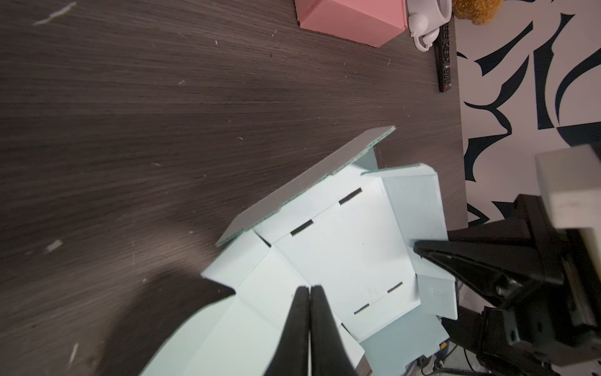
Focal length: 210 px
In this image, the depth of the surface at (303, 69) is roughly 22.0cm.
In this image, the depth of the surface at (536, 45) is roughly 46.9cm.
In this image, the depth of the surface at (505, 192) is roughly 54.8cm.
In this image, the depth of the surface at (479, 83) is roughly 55.3cm.
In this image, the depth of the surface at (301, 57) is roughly 21.9cm.
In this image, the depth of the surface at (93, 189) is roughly 12.2cm.
